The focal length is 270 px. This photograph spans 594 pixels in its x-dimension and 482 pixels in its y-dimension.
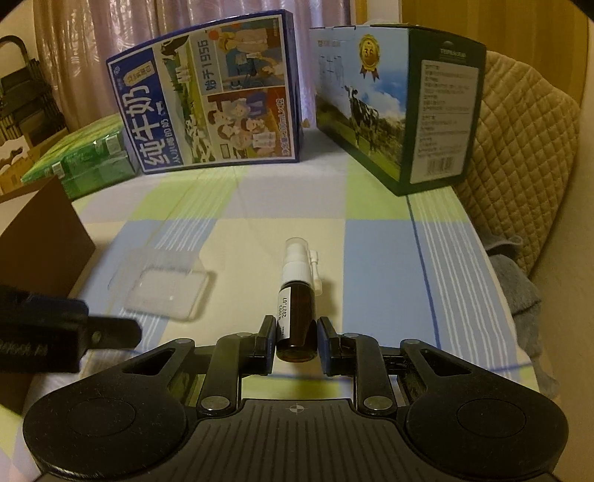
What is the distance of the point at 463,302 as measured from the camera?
207 mm

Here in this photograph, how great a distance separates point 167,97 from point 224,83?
3.63 inches

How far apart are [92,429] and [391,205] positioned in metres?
0.328

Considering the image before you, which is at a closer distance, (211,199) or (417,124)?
(417,124)

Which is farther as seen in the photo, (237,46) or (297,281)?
(237,46)

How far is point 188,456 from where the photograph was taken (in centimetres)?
3.8

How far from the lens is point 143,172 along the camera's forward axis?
1.430ft

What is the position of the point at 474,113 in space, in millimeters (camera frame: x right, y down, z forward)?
(226, -176, 258)

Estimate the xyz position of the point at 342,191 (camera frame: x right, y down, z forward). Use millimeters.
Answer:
(60, -79, 337)

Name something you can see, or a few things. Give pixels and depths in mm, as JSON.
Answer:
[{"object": "white nozzle", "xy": [297, 270], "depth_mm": 153}, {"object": "checked cloth", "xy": [379, 252], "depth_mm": 260}]

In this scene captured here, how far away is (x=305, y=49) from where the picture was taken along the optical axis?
40.7 centimetres

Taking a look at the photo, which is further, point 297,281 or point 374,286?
point 374,286

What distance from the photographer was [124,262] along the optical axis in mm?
281

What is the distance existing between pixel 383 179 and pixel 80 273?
410mm

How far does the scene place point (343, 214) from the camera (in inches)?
11.95

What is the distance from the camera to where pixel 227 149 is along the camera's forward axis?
1.296 feet

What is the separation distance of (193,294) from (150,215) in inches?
6.73

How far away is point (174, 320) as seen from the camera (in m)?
0.223
